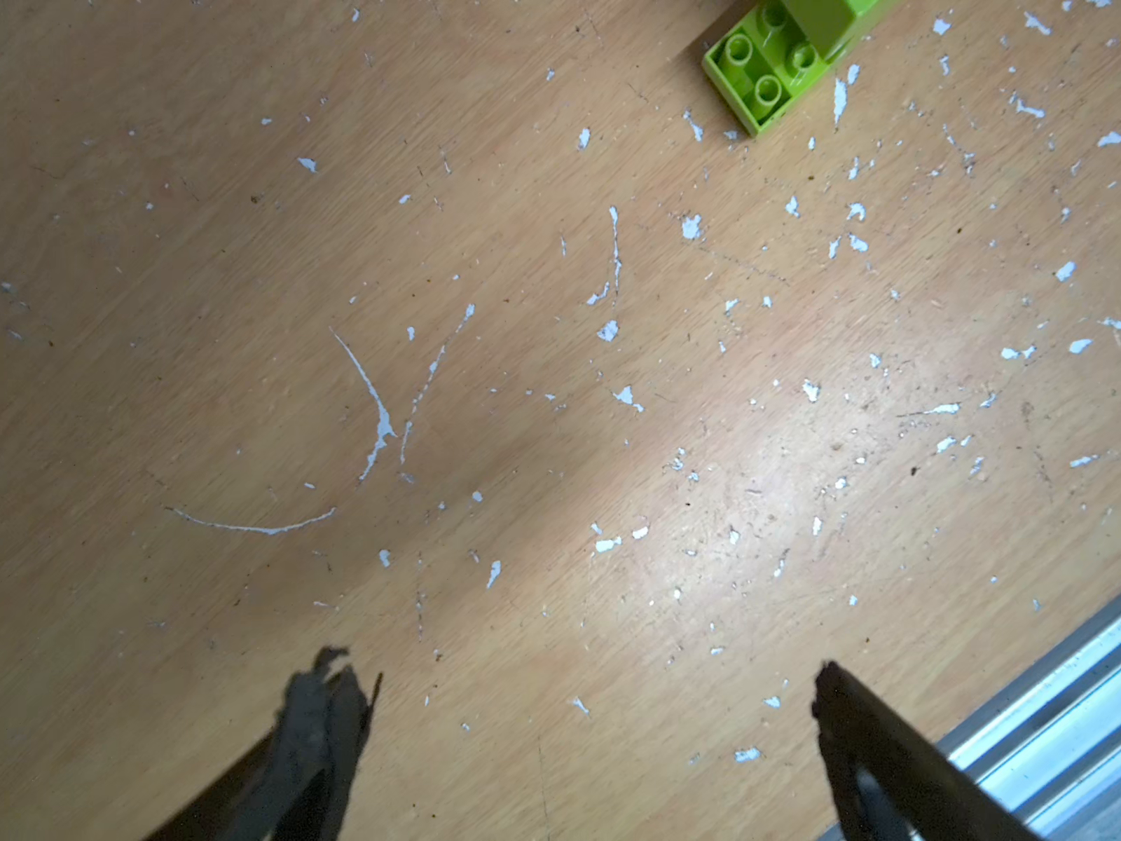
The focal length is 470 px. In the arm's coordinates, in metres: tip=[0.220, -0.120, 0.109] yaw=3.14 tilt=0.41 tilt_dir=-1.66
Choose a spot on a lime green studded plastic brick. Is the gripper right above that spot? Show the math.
Lime green studded plastic brick: pixel (763, 85)
Going straight down, the gripper lands at: (572, 538)
Offset right in the picture ≈ 0.067 m
Offset up in the picture ≈ 0.156 m
Picture right, in the arm's axes = (cos(yaw), sin(yaw)) = (cos(3.14), sin(3.14)) = (-1.000, 0.002)
Picture up, in the arm's axes = (-sin(yaw), cos(yaw)) = (-0.002, -1.000)
Move = offset right × picture right + offset up × picture up = 0.067 × (-1.000, 0.002) + 0.156 × (-0.002, -1.000) = (-0.067, -0.156) m
New position = tip + move = (0.220, -0.120) + (-0.067, -0.156) = (0.153, -0.276) m
Length of the move = √((-0.067)² + (-0.156)²) = 0.170 m
Lined up (within 0.02 m)? 0.170 ≥ 0.02, so no
